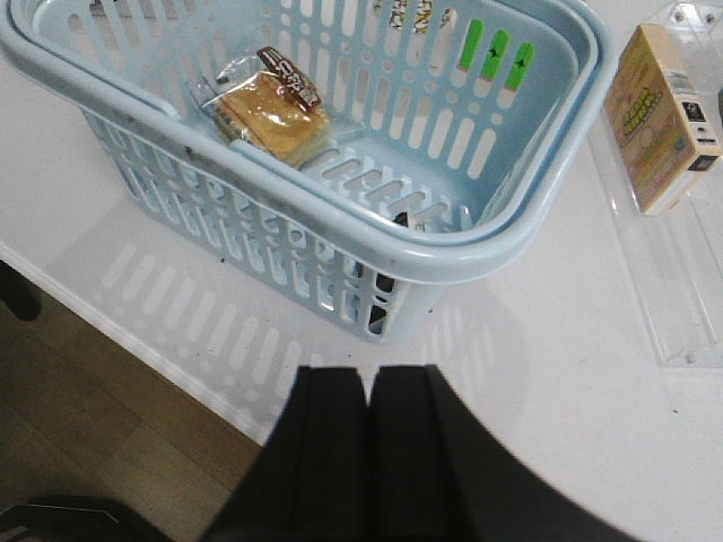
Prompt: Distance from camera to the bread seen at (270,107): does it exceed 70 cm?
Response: no

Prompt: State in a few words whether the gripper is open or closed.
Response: Closed, or nearly closed

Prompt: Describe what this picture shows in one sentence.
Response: A light blue plastic basket holding a wrapped snack sits on a white table, with a small tan box on a clear plastic stand to its right and dark gripper fingers at the bottom of the view.

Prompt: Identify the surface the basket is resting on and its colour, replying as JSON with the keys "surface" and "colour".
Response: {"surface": "table", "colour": "white"}

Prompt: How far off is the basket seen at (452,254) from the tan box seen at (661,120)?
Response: 33.5 cm

